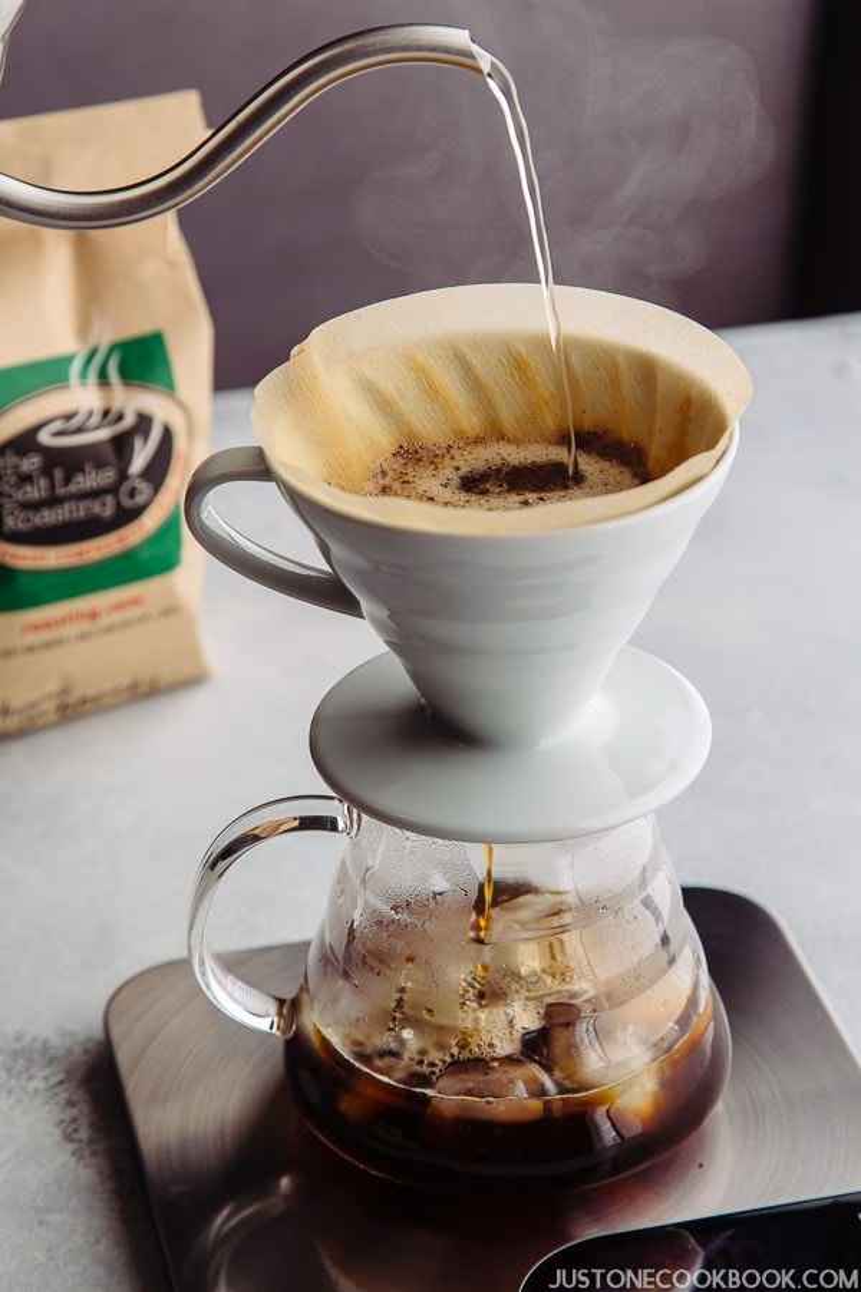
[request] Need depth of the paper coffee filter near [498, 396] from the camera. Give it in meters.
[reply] I'd estimate 0.584 meters.
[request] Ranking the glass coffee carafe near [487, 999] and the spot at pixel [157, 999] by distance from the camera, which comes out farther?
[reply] The spot at pixel [157, 999] lies farther out.
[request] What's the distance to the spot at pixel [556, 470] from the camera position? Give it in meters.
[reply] Its depth is about 0.573 meters.
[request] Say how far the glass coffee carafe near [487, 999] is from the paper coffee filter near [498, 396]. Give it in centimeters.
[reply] Around 15.6 centimeters.
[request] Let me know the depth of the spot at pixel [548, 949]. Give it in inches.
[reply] About 23.1 inches from the camera.
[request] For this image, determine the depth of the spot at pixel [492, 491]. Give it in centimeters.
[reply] About 56.4 centimeters from the camera.
